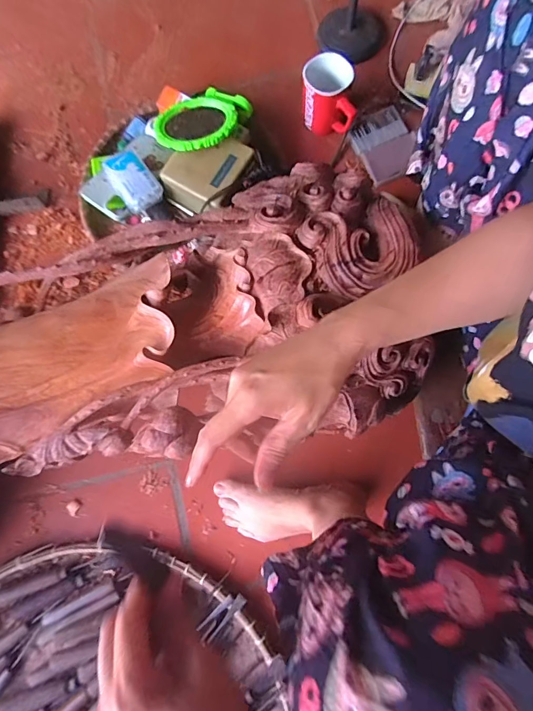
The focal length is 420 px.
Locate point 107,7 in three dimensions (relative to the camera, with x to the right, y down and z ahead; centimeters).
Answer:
(-29.5, -64.5, 77.9)

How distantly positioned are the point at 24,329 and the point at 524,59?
50.0cm

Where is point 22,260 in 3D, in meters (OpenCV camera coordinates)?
(-0.400, -0.155, 0.690)

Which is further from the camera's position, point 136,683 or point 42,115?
point 42,115

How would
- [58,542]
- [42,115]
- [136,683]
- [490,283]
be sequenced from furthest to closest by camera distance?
[42,115], [58,542], [490,283], [136,683]

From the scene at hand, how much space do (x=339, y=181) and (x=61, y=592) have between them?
64.9cm

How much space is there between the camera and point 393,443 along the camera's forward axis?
2.040 ft

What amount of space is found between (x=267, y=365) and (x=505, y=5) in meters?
0.343

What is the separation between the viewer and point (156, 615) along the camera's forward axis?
0.852 ft

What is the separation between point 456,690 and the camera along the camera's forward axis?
0.544 ft

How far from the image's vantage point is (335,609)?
0.740 ft

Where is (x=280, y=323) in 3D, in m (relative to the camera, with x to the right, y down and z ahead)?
(0.015, -0.033, 0.427)

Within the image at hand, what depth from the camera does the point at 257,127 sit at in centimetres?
76.7

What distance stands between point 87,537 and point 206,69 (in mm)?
811

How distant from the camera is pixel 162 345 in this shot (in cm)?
43.0

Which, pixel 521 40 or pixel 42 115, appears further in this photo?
pixel 42 115

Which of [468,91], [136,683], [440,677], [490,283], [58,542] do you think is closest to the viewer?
[440,677]

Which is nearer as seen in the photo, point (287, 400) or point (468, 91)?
point (287, 400)

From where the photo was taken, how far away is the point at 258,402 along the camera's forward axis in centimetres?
28.8

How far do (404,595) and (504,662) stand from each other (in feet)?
0.152

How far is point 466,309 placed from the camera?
330mm

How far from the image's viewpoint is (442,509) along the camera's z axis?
264 mm

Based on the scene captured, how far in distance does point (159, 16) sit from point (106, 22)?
9.9cm
